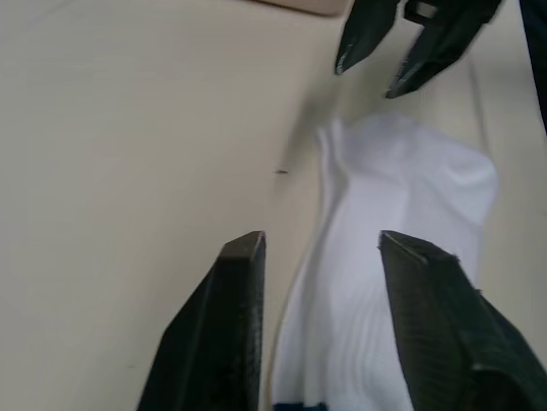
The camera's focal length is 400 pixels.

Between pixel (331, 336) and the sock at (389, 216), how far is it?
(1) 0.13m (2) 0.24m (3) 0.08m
3
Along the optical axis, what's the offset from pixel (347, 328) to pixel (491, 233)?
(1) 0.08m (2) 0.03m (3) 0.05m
3
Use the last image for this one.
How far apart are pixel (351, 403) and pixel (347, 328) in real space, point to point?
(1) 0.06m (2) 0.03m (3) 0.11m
2
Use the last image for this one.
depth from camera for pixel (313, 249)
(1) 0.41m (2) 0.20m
2
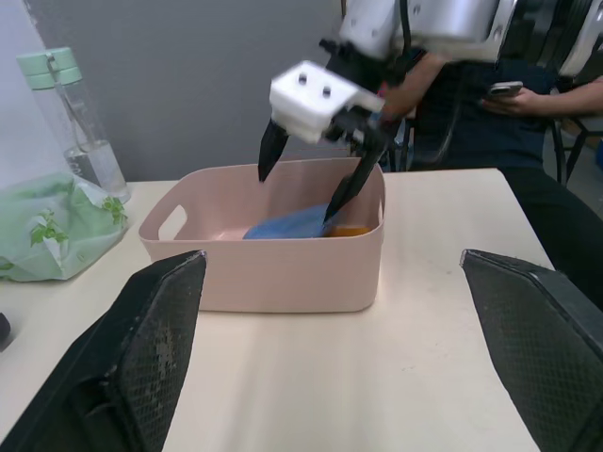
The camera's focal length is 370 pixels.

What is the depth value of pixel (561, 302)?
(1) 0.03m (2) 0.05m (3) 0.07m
3
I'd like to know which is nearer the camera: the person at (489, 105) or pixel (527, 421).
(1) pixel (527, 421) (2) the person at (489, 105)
1
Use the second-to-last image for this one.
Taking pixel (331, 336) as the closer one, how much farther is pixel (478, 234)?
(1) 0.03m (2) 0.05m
2
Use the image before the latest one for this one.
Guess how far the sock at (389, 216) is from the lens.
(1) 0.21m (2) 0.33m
1
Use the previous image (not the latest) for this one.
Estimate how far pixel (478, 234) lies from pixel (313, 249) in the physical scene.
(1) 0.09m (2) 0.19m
1
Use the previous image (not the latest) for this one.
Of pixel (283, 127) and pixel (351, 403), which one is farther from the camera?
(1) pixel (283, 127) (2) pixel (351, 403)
1
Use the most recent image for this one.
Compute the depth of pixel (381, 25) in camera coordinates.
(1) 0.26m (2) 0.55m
1
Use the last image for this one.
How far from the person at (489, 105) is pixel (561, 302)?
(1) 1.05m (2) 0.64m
1
